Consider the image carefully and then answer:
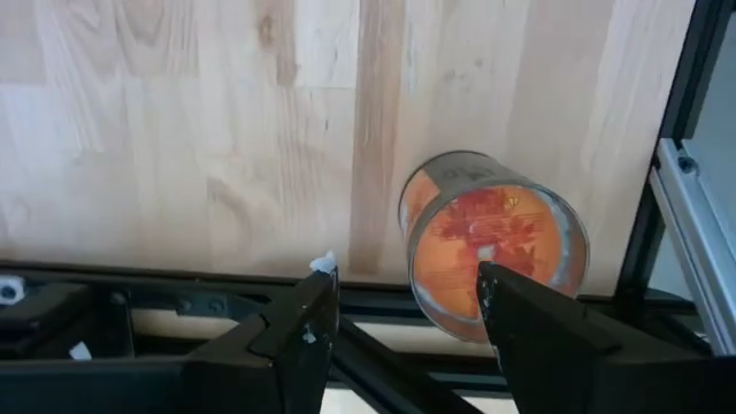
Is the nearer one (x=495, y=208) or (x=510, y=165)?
(x=495, y=208)

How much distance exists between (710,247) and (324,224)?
22.1 centimetres

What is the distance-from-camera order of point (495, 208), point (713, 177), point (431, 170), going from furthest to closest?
point (713, 177) → point (431, 170) → point (495, 208)

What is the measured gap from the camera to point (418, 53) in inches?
8.47

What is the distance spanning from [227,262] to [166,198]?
0.059m

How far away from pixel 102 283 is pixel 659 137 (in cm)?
35.9

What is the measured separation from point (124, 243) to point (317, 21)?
19.7 cm

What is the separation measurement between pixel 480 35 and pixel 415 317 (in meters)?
0.177

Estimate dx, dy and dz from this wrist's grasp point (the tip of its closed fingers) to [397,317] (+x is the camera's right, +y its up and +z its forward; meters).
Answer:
(0.007, -0.051, 0.134)

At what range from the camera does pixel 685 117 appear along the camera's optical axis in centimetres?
22.2

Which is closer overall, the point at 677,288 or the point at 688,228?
the point at 688,228

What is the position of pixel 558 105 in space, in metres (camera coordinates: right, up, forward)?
(0.113, 0.064, 0.222)

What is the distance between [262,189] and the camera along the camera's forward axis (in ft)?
0.794

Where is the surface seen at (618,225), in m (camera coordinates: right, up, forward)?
(0.165, -0.010, 0.246)

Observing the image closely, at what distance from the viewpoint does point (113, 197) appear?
24.6 cm

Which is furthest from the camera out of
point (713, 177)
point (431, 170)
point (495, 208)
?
point (713, 177)

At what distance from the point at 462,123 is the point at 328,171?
0.291 feet

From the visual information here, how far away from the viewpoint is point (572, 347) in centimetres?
6.4

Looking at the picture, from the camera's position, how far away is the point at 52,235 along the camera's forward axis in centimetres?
25.6

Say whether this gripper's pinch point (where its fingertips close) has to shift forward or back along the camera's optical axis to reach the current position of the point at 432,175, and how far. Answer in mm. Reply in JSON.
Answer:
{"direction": "forward", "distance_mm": 87}

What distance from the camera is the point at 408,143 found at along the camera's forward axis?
23.1 cm

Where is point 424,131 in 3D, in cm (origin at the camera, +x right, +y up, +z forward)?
(3.3, 4.9, 22.9)

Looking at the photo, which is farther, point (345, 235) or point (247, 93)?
point (345, 235)

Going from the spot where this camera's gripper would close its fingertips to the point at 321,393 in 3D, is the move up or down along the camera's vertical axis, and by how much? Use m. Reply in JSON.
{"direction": "down", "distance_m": 0.023}

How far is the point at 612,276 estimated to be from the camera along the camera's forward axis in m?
0.257

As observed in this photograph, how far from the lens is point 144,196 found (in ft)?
0.804

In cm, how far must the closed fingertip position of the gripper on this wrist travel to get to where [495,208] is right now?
6.1
